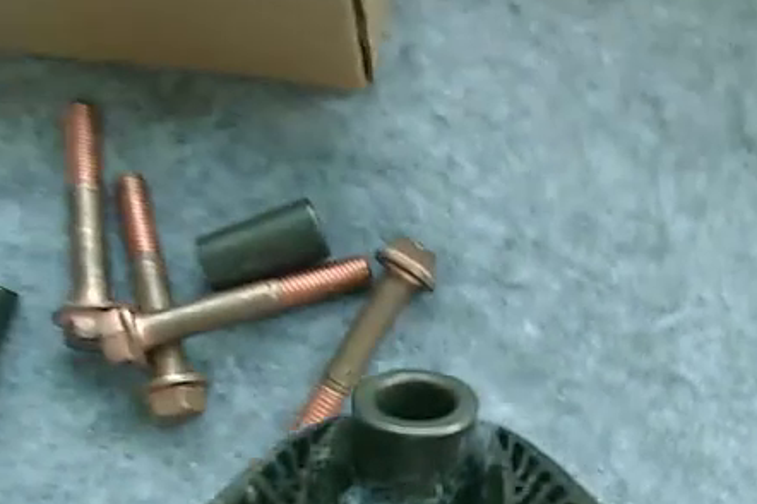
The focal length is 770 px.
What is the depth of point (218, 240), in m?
0.217
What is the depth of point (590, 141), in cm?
24.3
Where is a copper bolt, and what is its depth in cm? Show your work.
Position in the image: (131, 335)
Opposite edges: (102, 341), (366, 285)
Size in the image = sqrt((366 - 102)**2 + (341 - 285)**2) = 270 px
Physical size ~ 7.2 cm
Depth = focal length * physical size / size in the image = 770 * 7.2 / 270 = 20.5 cm
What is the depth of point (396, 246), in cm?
21.9
